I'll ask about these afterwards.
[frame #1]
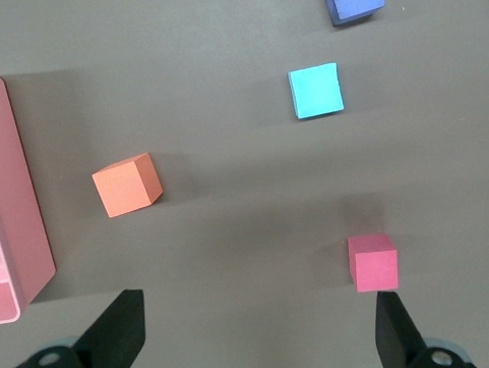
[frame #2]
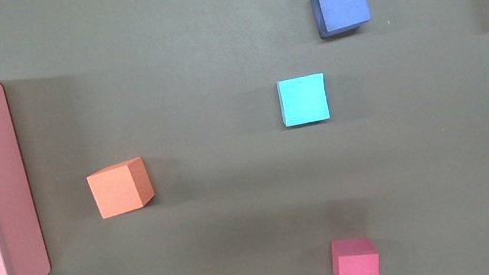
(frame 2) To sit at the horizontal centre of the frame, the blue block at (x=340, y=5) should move left.
